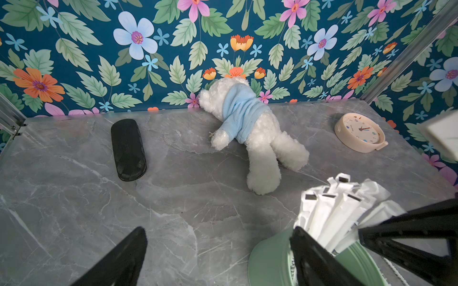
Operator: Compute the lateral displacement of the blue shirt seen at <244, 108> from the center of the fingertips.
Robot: Approximately 5.3 centimeters to the right.
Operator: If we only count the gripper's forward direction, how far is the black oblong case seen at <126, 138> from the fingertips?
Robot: Approx. 27.9 centimeters.
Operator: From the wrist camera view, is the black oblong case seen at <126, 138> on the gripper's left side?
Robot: yes
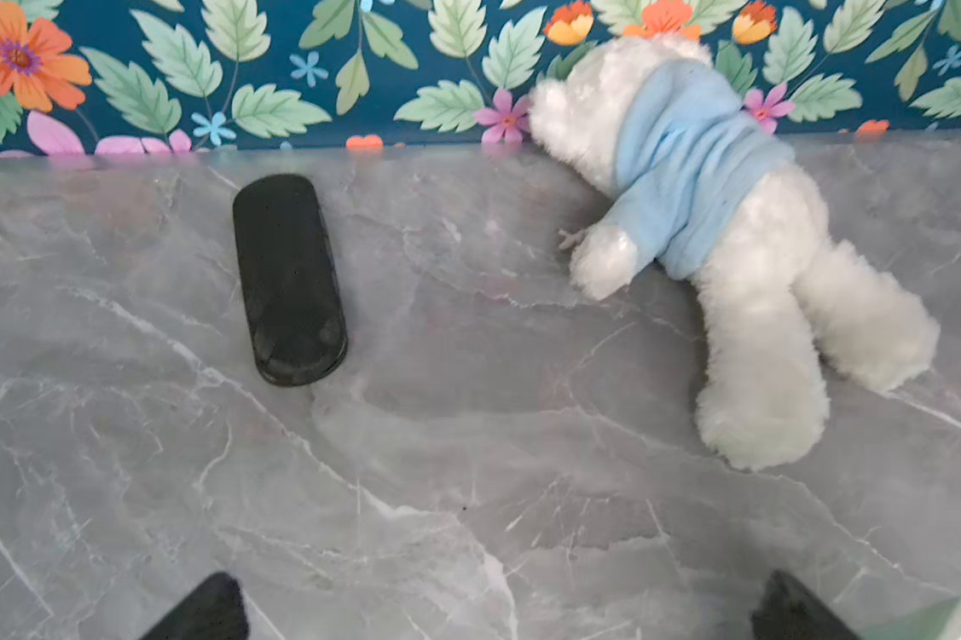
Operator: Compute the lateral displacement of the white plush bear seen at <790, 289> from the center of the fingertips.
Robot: Approximately 17.6 centimeters to the right.
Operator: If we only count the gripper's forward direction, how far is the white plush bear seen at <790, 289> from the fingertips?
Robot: Approx. 25.5 centimeters.
